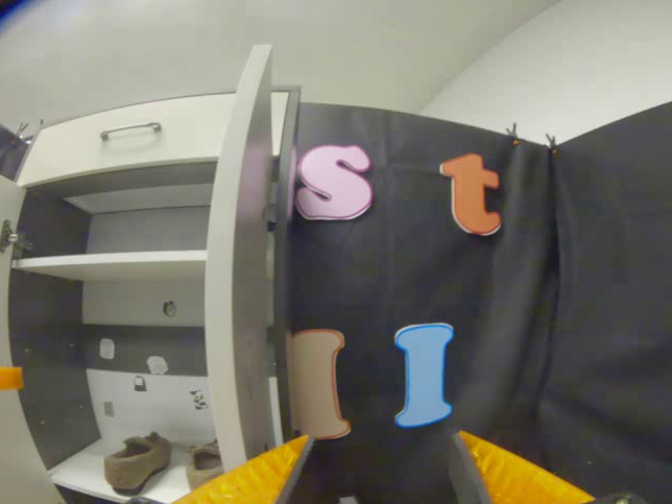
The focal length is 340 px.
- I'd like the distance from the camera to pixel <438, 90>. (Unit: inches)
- The depth is 98.4 inches.
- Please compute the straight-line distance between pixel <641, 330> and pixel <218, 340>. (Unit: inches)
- My estimate is 33.3 inches.
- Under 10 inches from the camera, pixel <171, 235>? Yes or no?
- no
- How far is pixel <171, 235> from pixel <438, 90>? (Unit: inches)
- Somewhere around 104.9 inches.
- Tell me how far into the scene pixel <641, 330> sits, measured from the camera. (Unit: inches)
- Estimated at 20.3 inches.
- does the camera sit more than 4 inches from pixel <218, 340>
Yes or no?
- yes
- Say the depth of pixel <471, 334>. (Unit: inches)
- Roughly 30.3 inches from the viewpoint.
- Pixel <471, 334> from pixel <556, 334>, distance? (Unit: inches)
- Around 10.7 inches, point to point.
